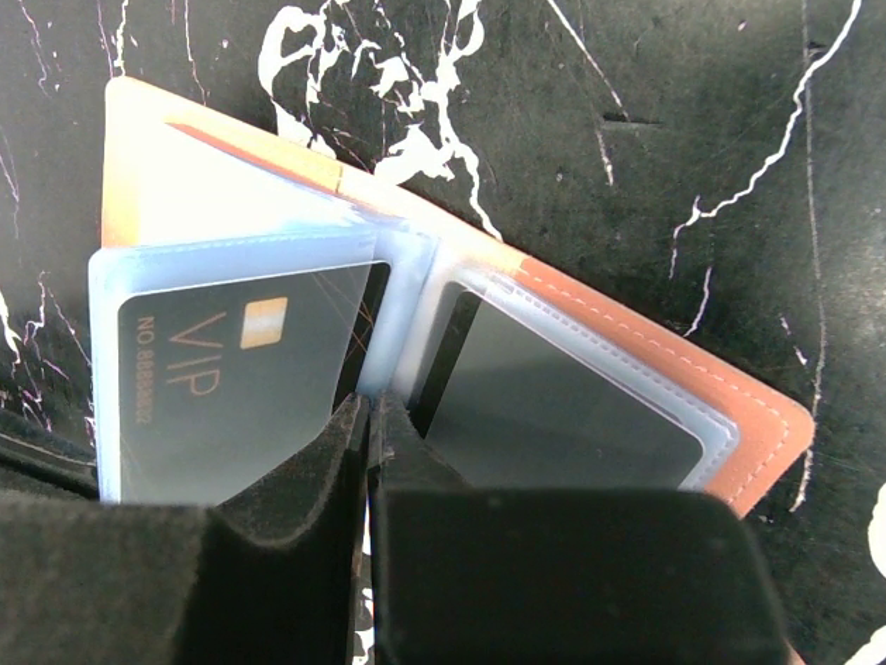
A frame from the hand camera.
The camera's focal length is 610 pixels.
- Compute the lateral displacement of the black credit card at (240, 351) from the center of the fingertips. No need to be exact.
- Roughly 2 centimeters to the left.
